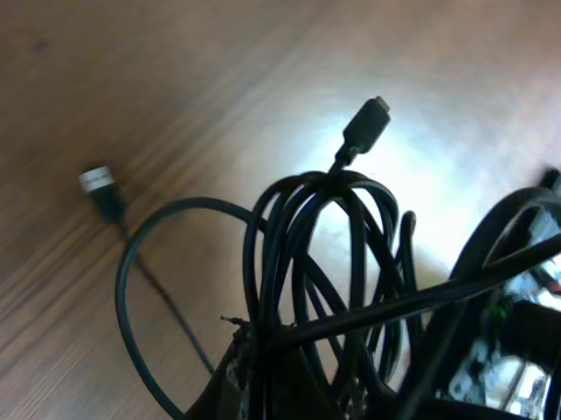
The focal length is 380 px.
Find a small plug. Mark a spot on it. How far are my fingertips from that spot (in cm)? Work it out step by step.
Where the fingertips would meet: pixel (269, 344), depth: about 9.5 cm
Small plug: pixel (97, 180), depth: about 22.1 cm
Ahead = object depth - fingertip depth = 22.1 - 9.5 = 12.6 cm
Right of the fingertips: about -10.2 cm
Down from the fingertips: about -5.1 cm
Straight-line distance = sqrt(ahead^2 + right^2 + down^2) = sqrt(12.6^2 + (-10.2)^2 + (-5.1)^2) = 17.0 cm
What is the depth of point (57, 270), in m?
0.217
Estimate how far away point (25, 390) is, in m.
0.216
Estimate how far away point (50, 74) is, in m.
0.204
